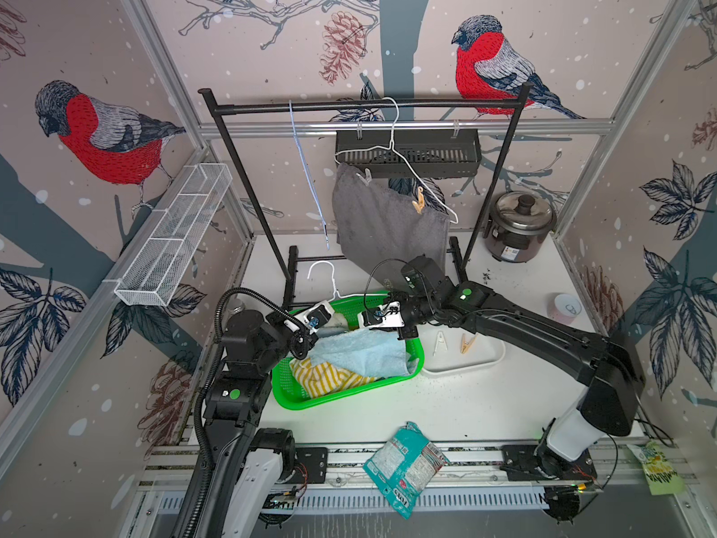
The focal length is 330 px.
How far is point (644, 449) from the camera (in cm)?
75.6
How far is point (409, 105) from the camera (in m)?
0.649
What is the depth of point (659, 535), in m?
0.682
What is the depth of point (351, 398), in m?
0.761
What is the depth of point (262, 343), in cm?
54.4
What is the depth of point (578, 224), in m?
1.179
